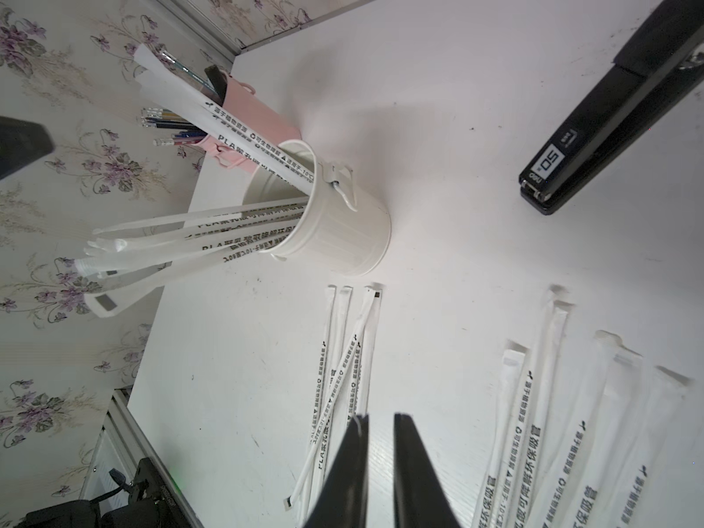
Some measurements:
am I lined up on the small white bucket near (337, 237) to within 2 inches Yes.
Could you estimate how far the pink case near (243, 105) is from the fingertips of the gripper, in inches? Close to 15.3 inches.
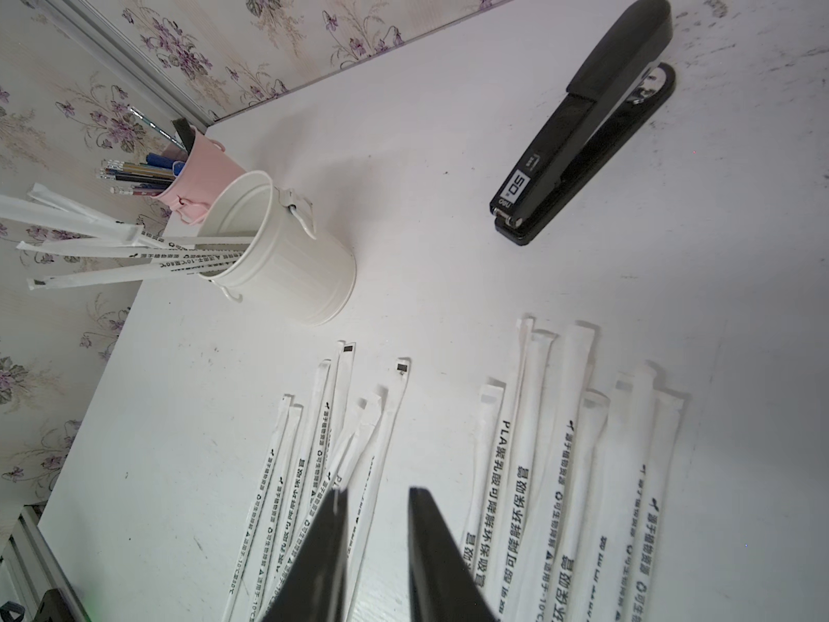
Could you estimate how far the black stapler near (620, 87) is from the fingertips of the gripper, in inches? Close to 10.6 inches.
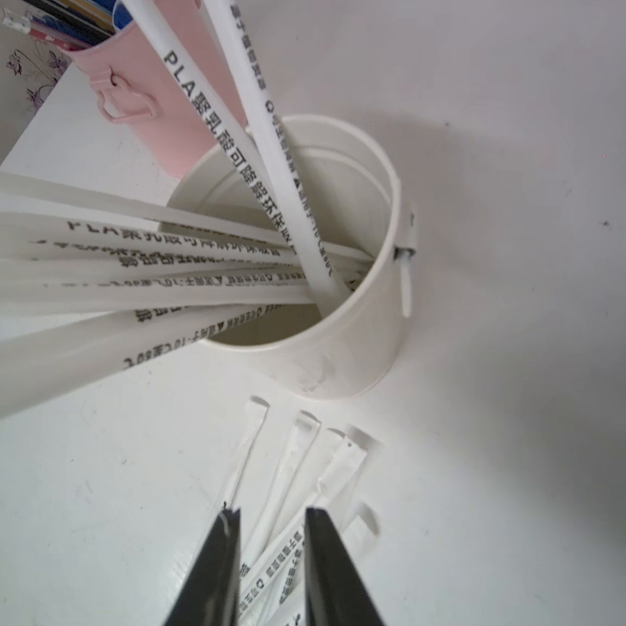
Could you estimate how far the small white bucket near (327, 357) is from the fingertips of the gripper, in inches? Close to 2.4 inches.
